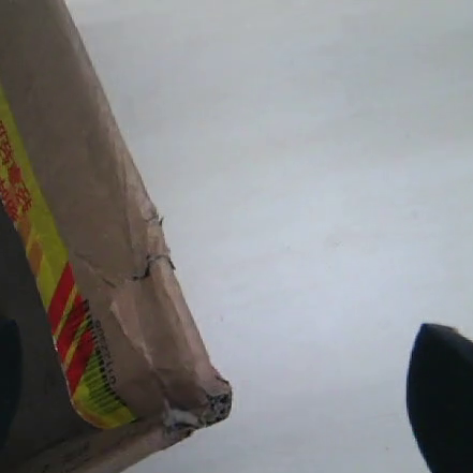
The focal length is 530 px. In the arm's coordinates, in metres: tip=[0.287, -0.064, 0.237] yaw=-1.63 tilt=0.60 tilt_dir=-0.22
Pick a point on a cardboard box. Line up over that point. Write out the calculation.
Cardboard box: at (109, 216)
Going straight down, the gripper lands at: (187, 377)
Error right in the picture ≈ -0.029 m
Error up in the picture ≈ 0.057 m
Picture right, in the arm's axes = (cos(yaw), sin(yaw)) = (cos(-1.63), sin(-1.63)) = (-0.059, -0.998)
Picture up, in the arm's axes = (-sin(yaw), cos(yaw)) = (0.998, -0.059)
Move = error right · picture right + error up · picture up = -0.029 · (-0.059, -0.998) + 0.057 · (0.998, -0.059) = (0.059, 0.026) m
Goal = tip + move = (0.287, -0.064) + (0.059, 0.026) = (0.346, -0.038) m
Distance to move = √(0.059² + 0.026²) = 0.064 m
Lined up before moving (within 0.02 m)? 0.064 ≥ 0.02, so no
